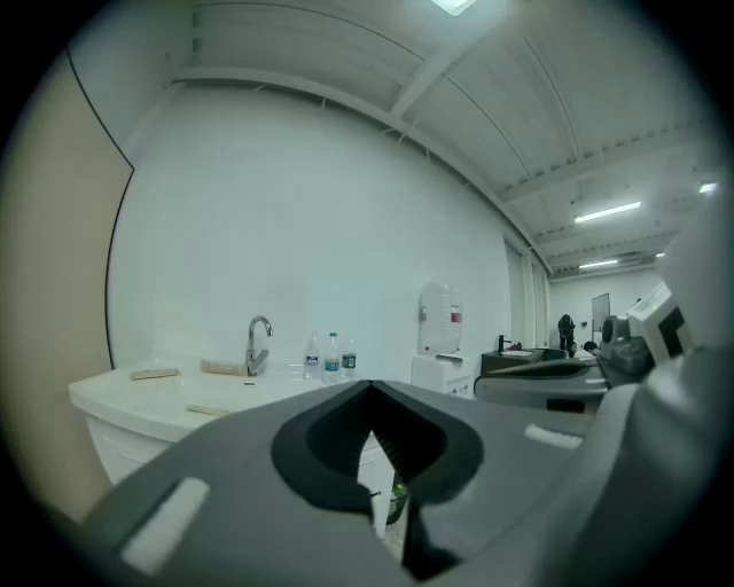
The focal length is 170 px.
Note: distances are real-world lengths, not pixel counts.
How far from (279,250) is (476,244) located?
1.830m

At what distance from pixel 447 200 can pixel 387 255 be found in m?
1.045

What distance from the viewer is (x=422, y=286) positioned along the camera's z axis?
1176 mm

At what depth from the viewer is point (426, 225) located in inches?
49.87

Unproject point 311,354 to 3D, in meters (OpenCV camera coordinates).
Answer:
(-0.257, 0.274, 0.731)

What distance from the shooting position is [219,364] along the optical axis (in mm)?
564

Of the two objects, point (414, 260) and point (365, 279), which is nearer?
point (365, 279)

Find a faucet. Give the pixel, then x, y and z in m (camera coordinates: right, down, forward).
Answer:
[254, 360], at (-0.461, 0.269, 0.597)

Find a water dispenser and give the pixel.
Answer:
(440, 330)

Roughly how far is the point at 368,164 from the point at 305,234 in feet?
2.489

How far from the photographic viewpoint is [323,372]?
706 millimetres

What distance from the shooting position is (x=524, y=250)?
2744mm

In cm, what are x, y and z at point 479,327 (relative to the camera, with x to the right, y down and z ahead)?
(109.1, 32.9, 151.5)

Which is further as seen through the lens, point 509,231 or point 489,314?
point 509,231

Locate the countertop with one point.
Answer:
(138,405)

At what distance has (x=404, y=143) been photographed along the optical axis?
1342mm

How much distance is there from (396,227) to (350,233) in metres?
0.347

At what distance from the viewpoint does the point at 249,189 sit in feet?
2.365

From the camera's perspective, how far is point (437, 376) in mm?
891

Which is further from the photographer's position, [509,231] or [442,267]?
[509,231]
